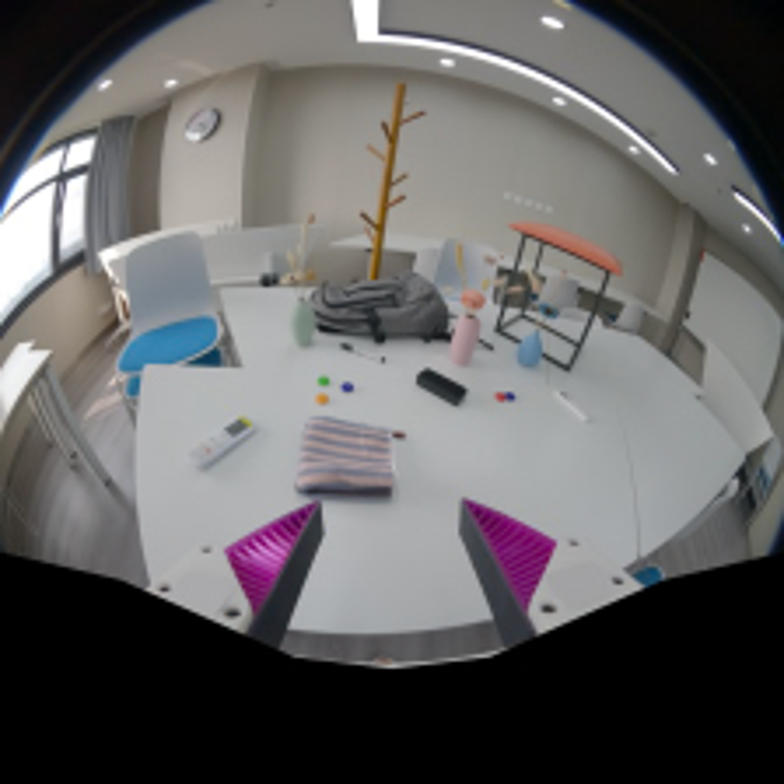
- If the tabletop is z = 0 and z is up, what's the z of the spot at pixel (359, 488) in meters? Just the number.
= 0.019
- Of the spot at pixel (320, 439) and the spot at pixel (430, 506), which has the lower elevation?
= spot at pixel (430, 506)
